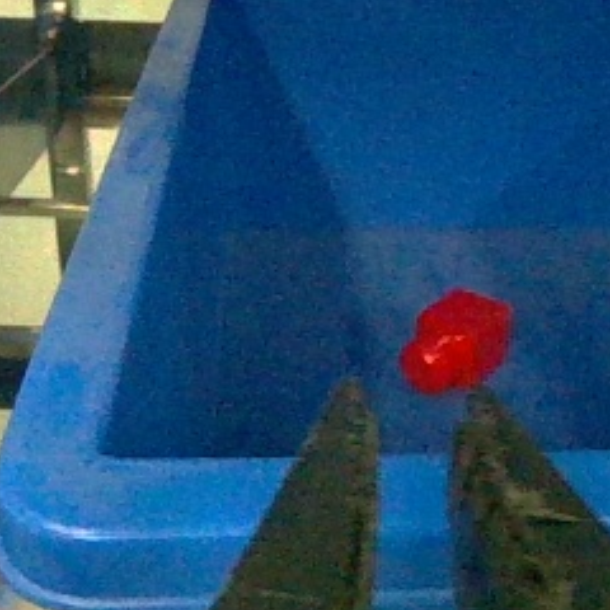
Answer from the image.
Input: Edge to edge, how wide is the red block at pixel column 458, row 341 in cm?
Output: 4.7 cm, roughly.
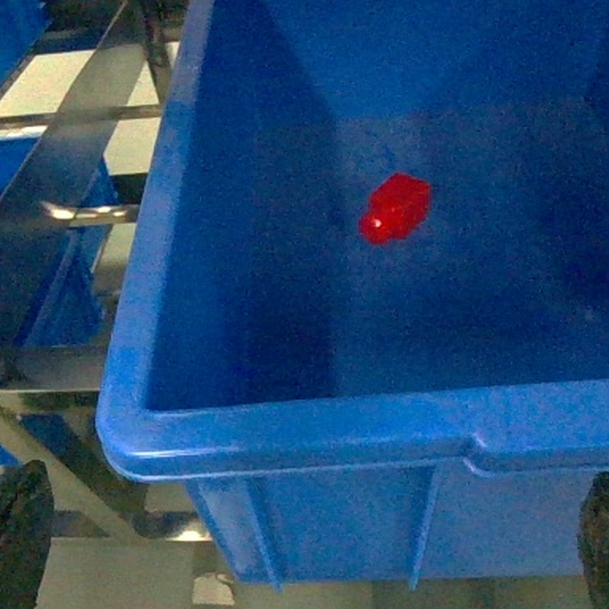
Input: Edge to edge, how wide is the small red block at pixel column 394, row 208 in cm?
Output: 4.4 cm, roughly.
